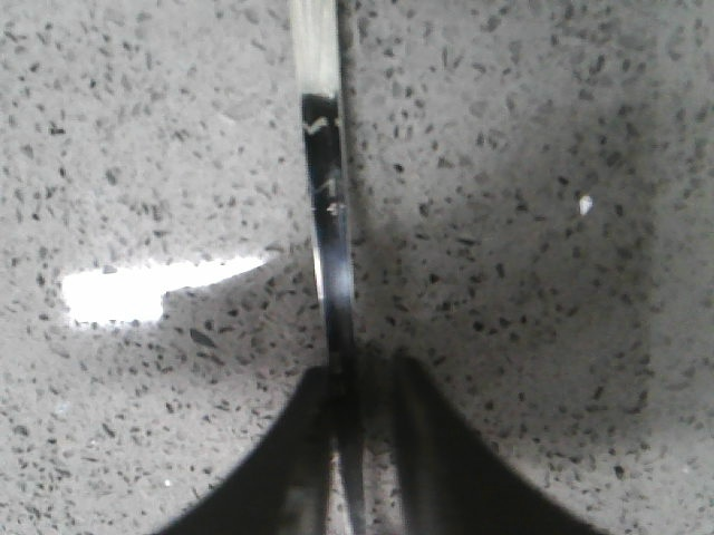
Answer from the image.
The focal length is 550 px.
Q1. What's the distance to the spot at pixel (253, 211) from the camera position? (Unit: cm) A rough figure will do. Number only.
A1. 12

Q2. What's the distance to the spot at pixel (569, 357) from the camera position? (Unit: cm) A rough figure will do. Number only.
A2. 12

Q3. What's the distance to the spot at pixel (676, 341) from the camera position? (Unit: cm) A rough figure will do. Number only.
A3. 12

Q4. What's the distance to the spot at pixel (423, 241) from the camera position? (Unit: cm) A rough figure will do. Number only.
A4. 12

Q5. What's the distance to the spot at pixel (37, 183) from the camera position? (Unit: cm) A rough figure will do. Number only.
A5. 12

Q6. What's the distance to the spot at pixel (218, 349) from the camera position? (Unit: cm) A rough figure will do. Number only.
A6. 12

